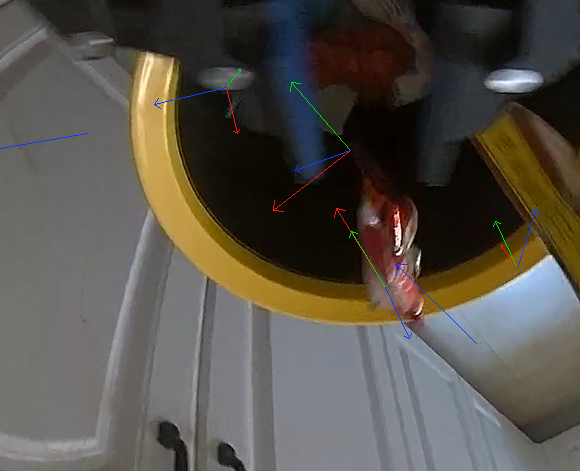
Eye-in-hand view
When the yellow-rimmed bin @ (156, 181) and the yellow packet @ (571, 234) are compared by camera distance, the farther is the yellow-rimmed bin.
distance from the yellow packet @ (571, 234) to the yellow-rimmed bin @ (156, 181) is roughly 187 mm
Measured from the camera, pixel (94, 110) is 487 mm away.
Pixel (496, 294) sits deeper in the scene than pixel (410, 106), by 645 mm.
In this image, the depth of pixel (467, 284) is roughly 295 mm.
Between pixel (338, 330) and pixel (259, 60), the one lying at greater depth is pixel (338, 330).
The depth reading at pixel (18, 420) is 245 mm.
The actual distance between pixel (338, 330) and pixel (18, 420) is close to 512 mm.
